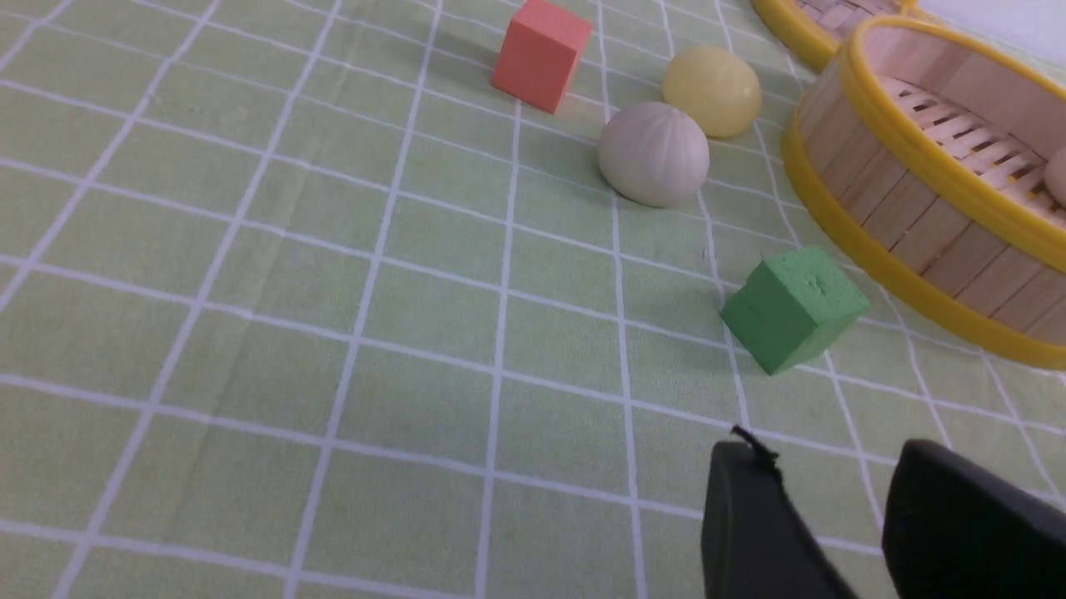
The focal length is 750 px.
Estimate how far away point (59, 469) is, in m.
0.187
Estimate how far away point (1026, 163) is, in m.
0.467
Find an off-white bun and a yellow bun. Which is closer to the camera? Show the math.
Off-white bun: pixel (654, 154), depth: about 32.7 cm
Yellow bun: pixel (713, 90), depth: about 38.7 cm
Comparison: 32.7 < 38.7
Closer: off-white bun
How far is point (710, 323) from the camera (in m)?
0.307
